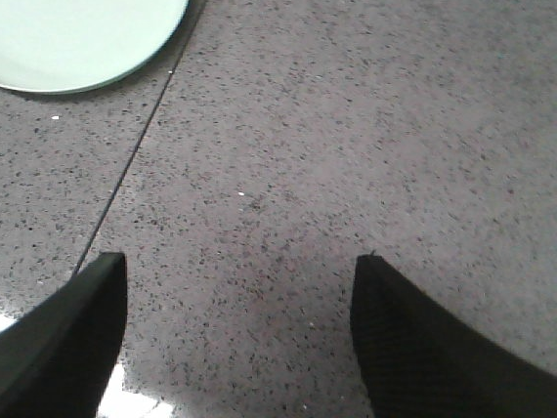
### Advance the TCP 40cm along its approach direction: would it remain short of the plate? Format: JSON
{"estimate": false}

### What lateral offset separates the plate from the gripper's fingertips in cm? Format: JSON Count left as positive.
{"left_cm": 13.1}

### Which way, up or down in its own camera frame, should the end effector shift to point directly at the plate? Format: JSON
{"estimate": "up"}

